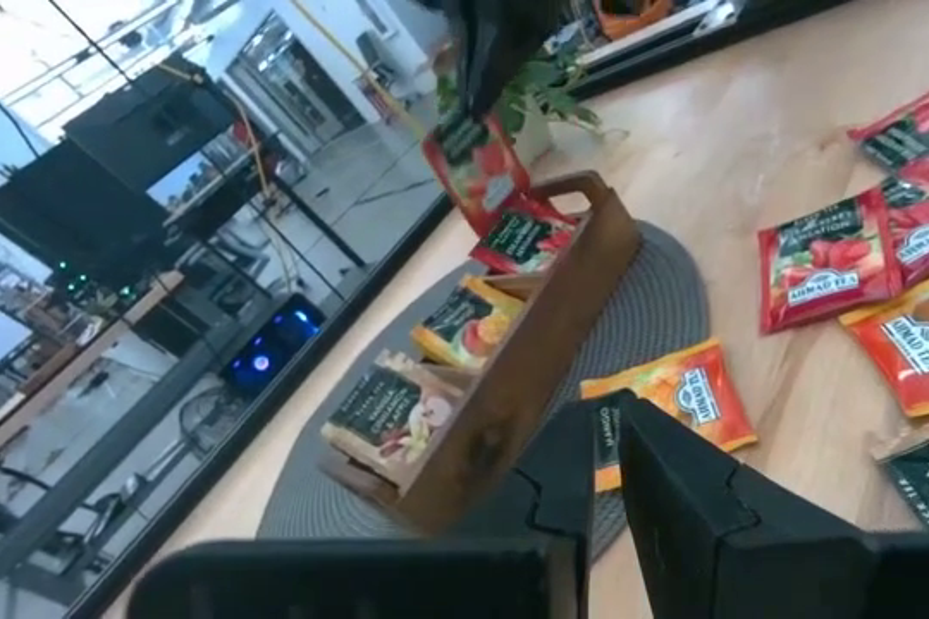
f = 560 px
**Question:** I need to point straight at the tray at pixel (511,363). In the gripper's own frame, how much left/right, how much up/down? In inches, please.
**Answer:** It's 1.2 in to the left and 3.0 in down in the gripper's frame.

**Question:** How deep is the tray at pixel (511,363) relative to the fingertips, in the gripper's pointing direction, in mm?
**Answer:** 187 mm from the fingertips.

